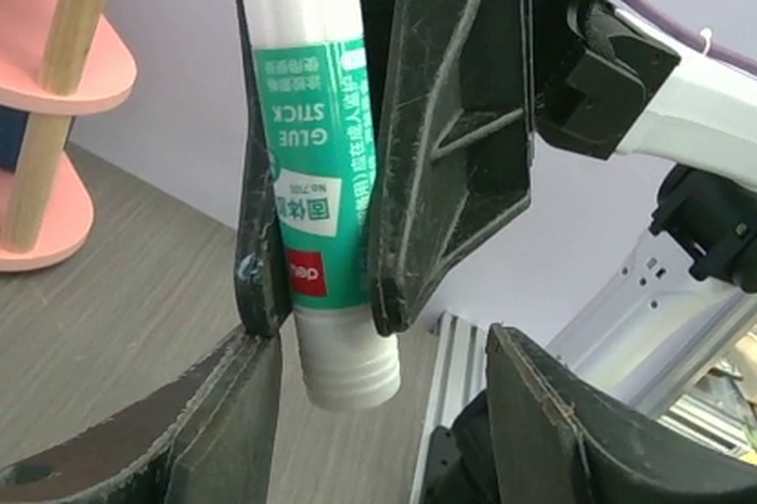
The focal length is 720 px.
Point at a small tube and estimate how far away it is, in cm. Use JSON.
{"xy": [305, 15], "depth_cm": 11.4}
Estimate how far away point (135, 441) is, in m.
0.084
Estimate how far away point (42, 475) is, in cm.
7.0
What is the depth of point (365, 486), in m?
0.653
